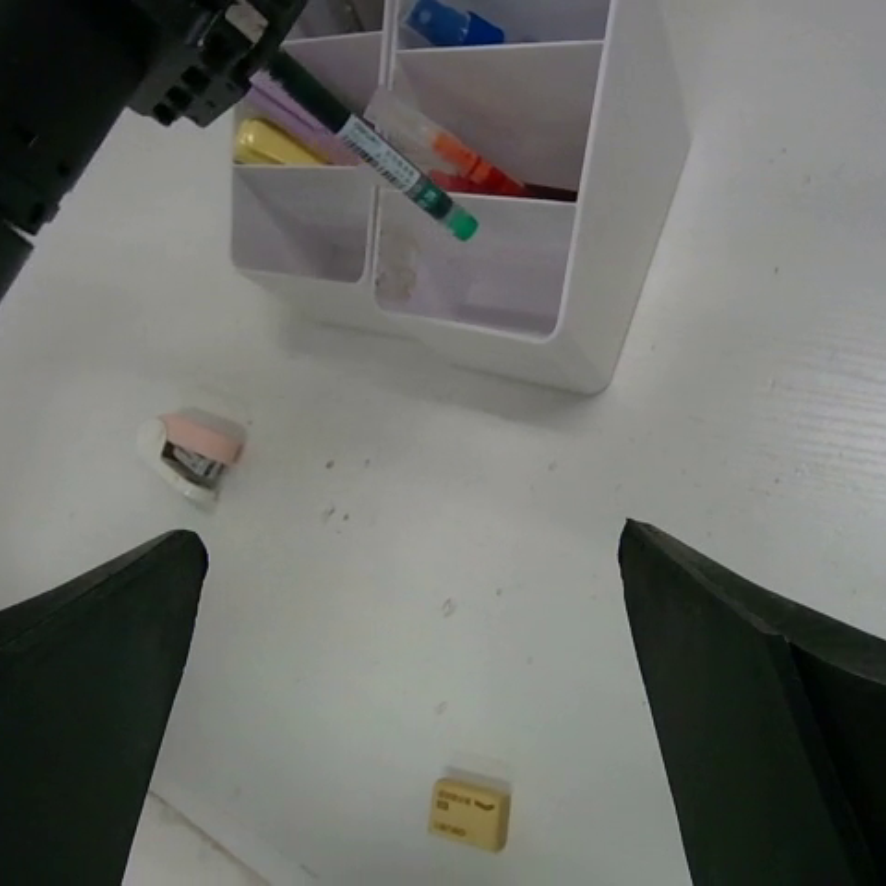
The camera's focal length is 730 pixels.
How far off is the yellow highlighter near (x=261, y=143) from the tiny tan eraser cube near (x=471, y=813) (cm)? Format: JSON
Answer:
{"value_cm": 32.3}
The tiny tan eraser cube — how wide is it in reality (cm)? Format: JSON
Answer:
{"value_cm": 2.2}
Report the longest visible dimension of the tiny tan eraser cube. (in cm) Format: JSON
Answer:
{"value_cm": 3.4}
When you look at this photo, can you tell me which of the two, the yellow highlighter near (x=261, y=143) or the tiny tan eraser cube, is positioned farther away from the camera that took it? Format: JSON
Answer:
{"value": "yellow highlighter"}
